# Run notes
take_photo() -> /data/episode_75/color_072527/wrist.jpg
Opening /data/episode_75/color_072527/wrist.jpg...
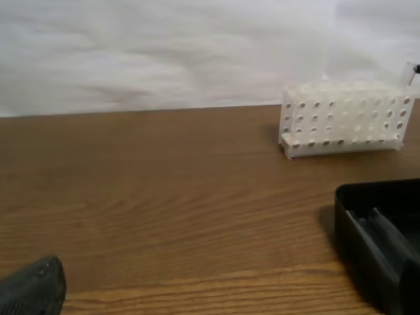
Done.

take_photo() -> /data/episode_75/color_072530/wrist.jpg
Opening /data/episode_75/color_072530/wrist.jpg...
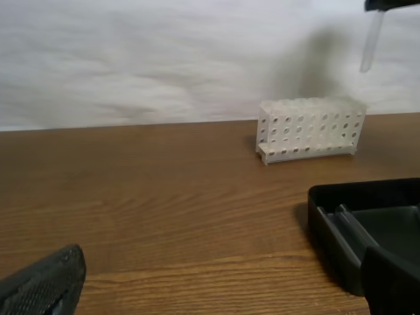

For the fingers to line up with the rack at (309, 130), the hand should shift 0.138 m to the right.
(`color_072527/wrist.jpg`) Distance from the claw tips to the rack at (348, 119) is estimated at 0.422 m.
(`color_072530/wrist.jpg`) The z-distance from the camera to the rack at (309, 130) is 0.473 m.
